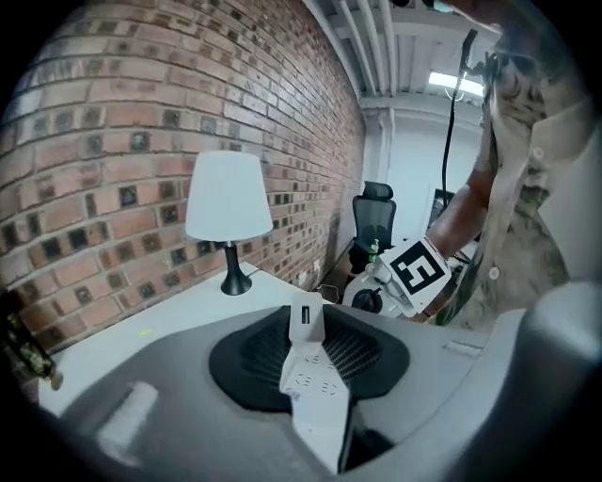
Which one's further back, the surface at (315, 177) or the surface at (324, 212)?
The surface at (324, 212)
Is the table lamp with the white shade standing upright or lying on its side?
Standing upright
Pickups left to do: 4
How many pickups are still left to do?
There are 4 pickups left to do.
Of the spot at (306, 323) and the surface at (371, 168), is the latter farther from the camera? (yes/no)
Yes
What's the range from the camera to the surface at (219, 272)?
45.1 cm
Measure the spot at (306, 323) to the surface at (395, 165), straight line.
279.3 cm
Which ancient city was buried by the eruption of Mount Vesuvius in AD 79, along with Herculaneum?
Pompeii
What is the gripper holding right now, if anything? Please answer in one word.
Nothing
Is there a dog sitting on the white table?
No, there isn't
